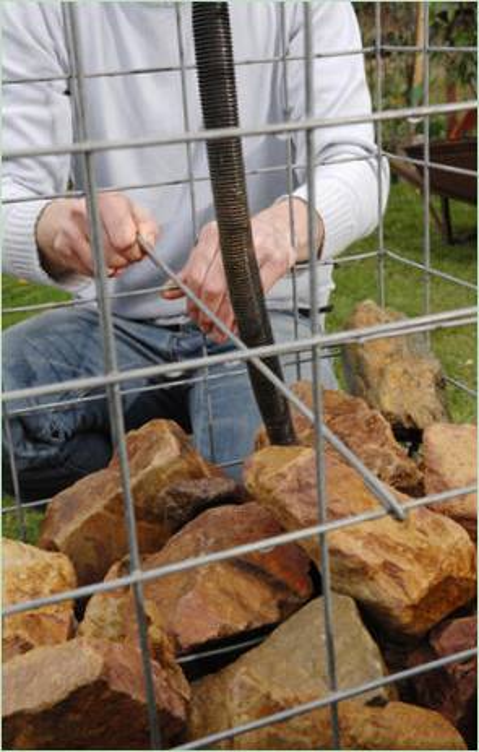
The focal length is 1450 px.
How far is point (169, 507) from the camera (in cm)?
92.0
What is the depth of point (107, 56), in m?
1.24
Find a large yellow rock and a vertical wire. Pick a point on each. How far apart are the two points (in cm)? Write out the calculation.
Large yellow rock: pixel (210, 583), depth ≈ 83.2 cm
Vertical wire: pixel (107, 354), depth ≈ 63.6 cm
Offset across the image ≈ 13.5 cm
Depth offset = 83.2 - 63.6 = 19.6 cm
Total distance = √(offset across the image² + depth offset²) = √(13.5² + 19.6²) = 23.8 cm
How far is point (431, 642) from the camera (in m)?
0.79
